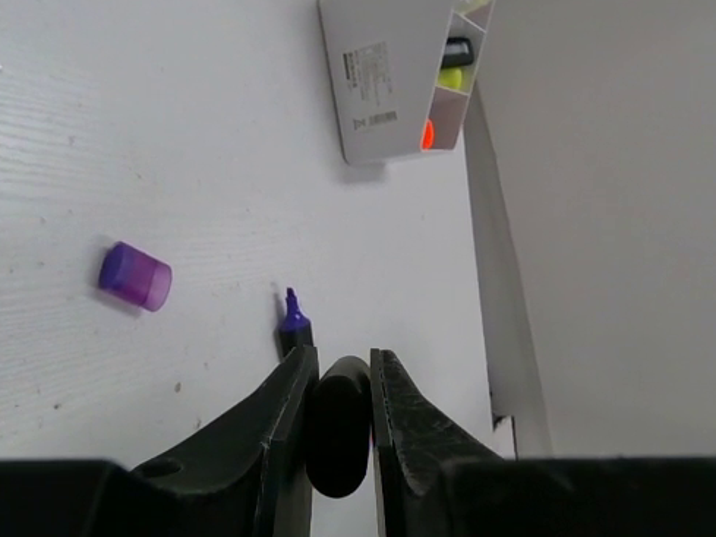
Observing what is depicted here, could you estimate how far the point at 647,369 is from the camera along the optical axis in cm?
82.2

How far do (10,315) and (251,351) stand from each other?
0.155m

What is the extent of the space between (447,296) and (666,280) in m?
0.350

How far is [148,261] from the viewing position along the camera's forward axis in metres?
0.287

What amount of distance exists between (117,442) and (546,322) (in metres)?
0.716

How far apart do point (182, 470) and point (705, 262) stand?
0.878 m

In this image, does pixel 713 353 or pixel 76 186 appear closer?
pixel 76 186

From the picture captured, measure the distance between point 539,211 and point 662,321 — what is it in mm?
236

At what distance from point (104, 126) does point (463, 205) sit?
567 millimetres

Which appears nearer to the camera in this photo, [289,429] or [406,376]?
[289,429]

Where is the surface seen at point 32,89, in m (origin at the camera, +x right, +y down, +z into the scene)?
(-0.144, -0.079, 0.258)

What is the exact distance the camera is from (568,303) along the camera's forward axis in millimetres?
852

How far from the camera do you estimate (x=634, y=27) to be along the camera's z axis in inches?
31.32

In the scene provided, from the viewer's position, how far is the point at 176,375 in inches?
12.26

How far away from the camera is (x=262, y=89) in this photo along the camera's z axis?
40.9 centimetres

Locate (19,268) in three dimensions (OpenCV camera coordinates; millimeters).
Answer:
(-143, 0, 243)

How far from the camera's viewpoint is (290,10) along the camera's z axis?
451mm

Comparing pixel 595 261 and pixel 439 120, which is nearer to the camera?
pixel 439 120

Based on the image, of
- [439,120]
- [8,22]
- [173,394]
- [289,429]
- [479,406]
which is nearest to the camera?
[289,429]

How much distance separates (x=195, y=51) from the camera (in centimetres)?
35.3

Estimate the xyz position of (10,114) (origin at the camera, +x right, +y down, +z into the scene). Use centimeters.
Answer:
(-14.8, -6.5, 24.8)

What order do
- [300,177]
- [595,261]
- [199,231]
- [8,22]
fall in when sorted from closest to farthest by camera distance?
[8,22] < [199,231] < [300,177] < [595,261]

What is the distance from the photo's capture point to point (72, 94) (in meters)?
0.275
